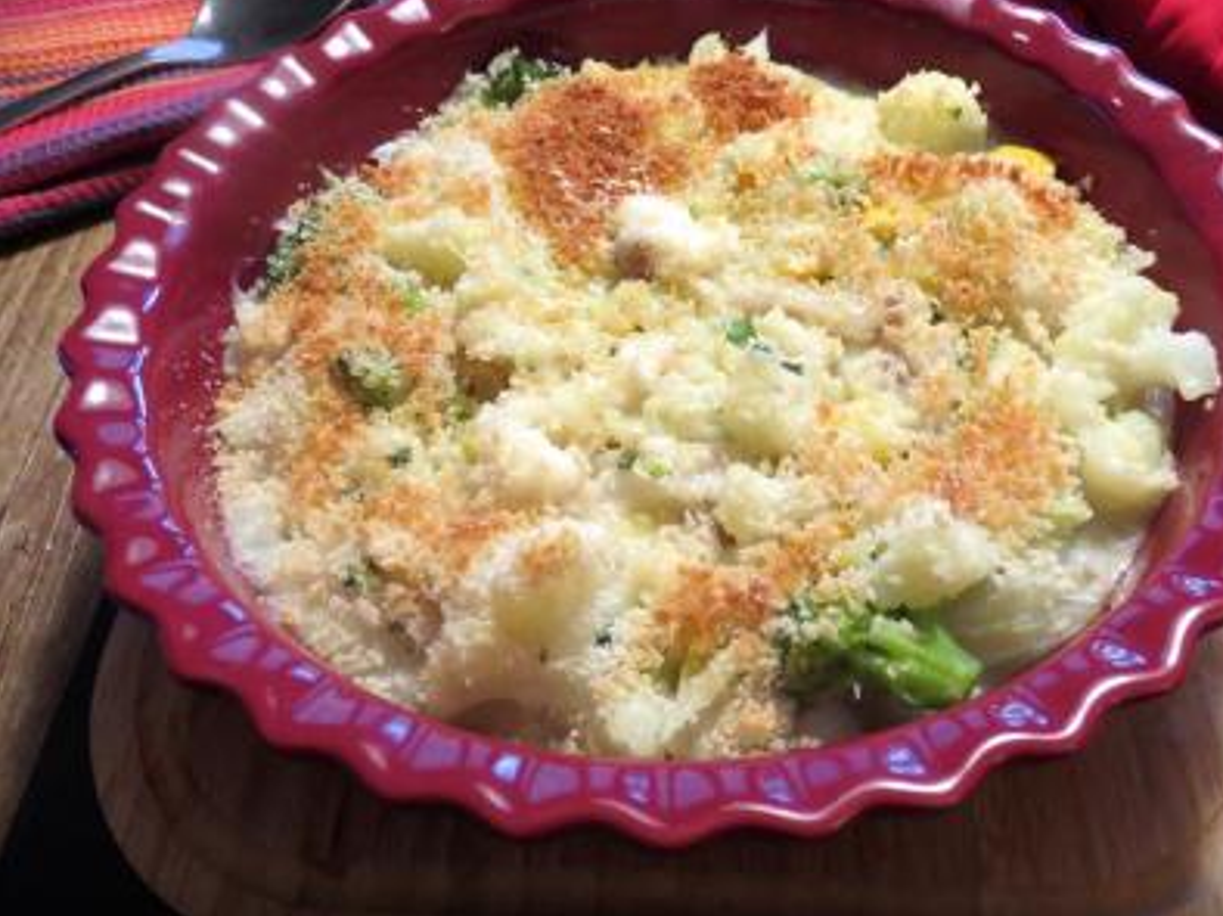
How long is the vegetable gratin physically (inches)? Just the number. Answer: 8.4
What is the depth value of the vegetable gratin (inches)? Just the number. Answer: 17.1
The broccoli floret near (880,656) is how far from the camera (inches)? Just the number. Answer: 15.6
How far off is the cauliflower floret near (1137,340) from whoever took this picture (inches)? Just the number. Answer: 17.5
